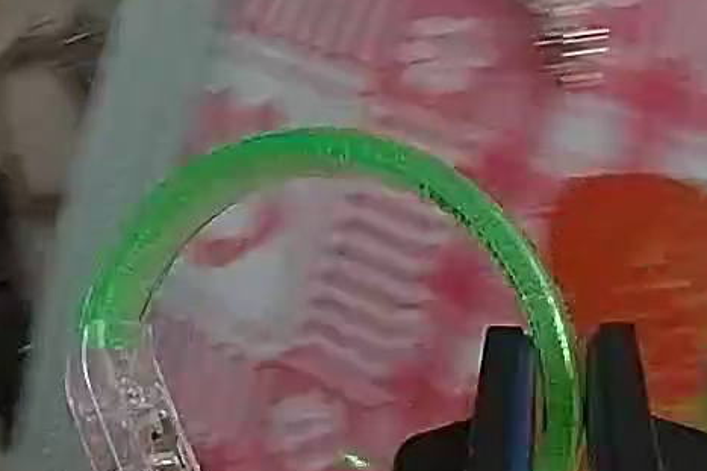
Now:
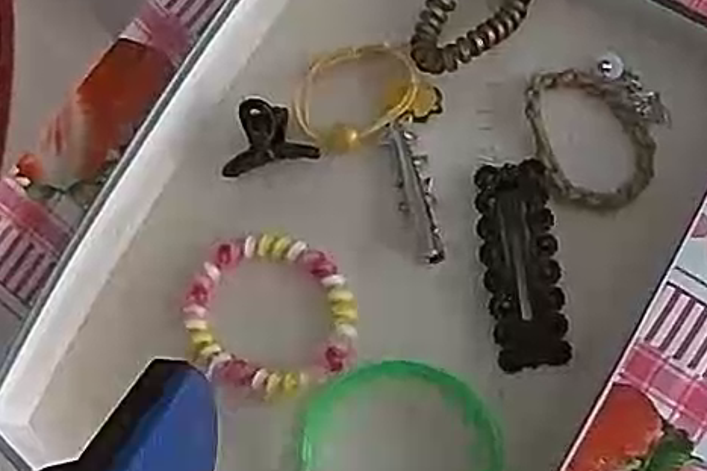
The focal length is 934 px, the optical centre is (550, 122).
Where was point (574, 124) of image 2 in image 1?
[32, 108]
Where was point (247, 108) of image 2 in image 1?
out of view
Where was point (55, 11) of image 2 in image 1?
out of view
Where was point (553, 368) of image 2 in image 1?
[48, 440]
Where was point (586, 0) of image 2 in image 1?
out of view
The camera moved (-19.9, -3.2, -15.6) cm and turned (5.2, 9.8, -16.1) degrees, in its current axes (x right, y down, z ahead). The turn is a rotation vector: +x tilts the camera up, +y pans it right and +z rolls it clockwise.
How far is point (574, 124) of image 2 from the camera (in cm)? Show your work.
Same point in image 1: (32, 108)
Lens distortion: too large to triangulate
Estimated depth ≈ 37.7 cm
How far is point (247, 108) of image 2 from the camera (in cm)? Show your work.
Same point in image 1: out of view, so can't triangulate
Estimated depth ≈ 36.7 cm
